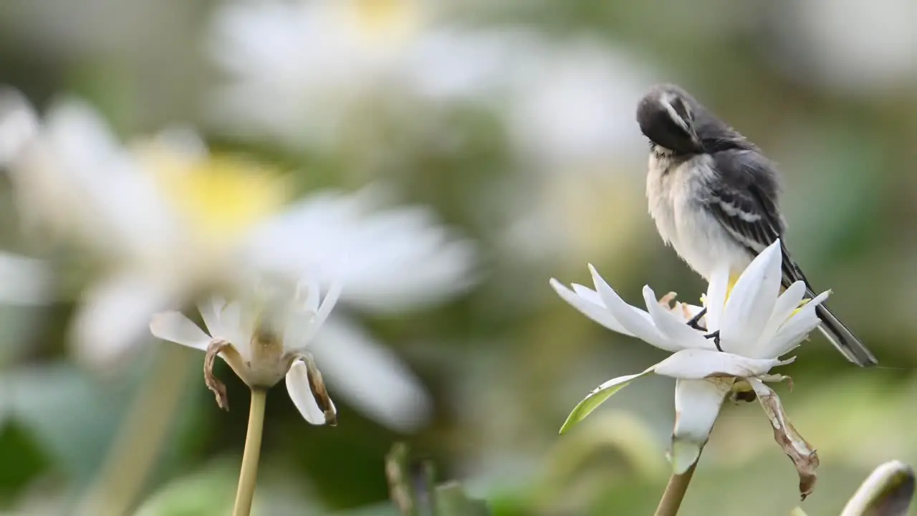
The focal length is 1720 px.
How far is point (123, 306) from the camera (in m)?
1.135
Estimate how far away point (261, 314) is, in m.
0.800
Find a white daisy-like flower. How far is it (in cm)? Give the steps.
Pixel: (713, 351)
Edge pixels: (556, 290), (789, 362)
Size in pixels = √((789 - 556)² + (362 - 290)²) = 244 px
True size ≈ 11.0 cm
Depth = focal length · true size / size in pixels = 1720 · 11.0 / 244 = 77.5 cm
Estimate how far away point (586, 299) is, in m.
0.788
